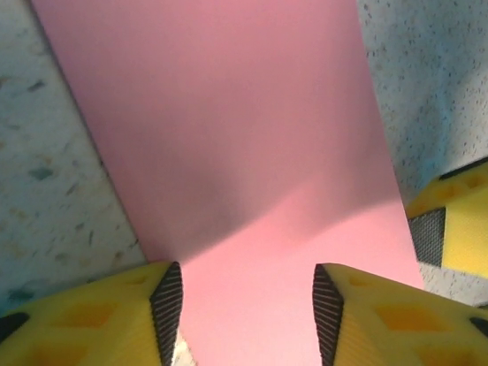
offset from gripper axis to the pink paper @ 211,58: left: 0.01 m, up: 0.05 m
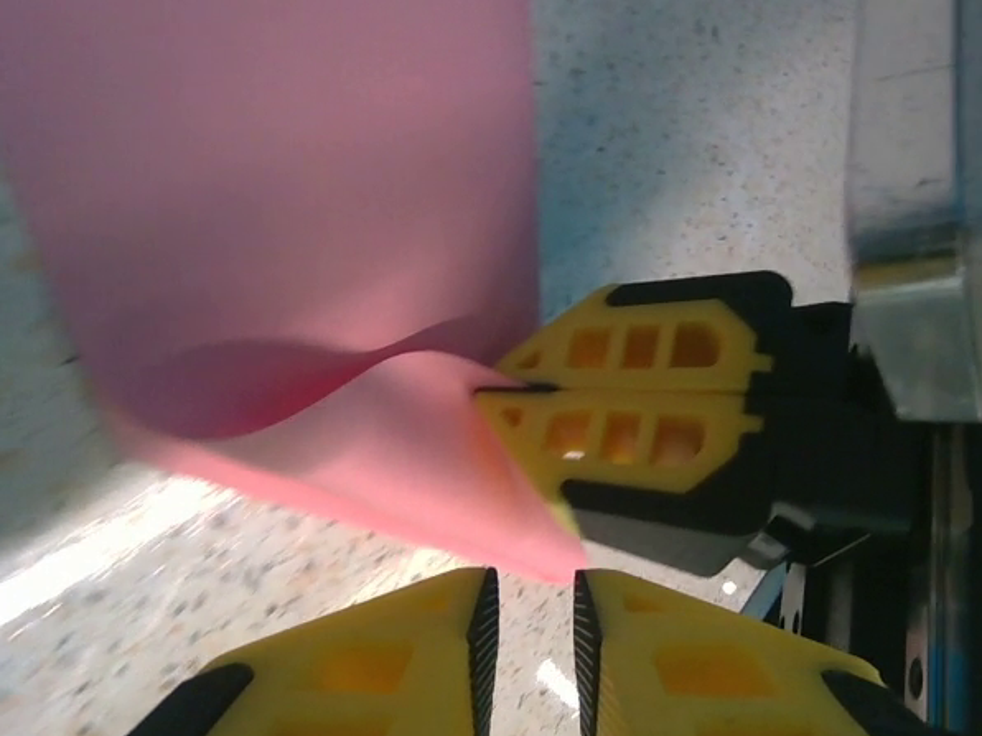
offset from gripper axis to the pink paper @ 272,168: left: 0.04 m, up: 0.05 m
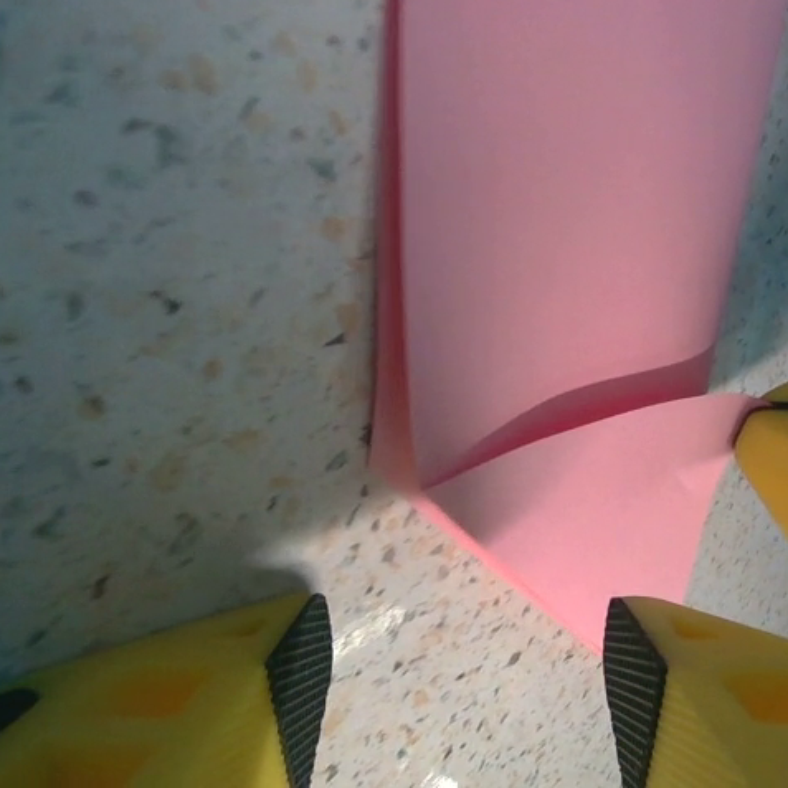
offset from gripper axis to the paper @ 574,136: right: 0.02 m, up: 0.06 m
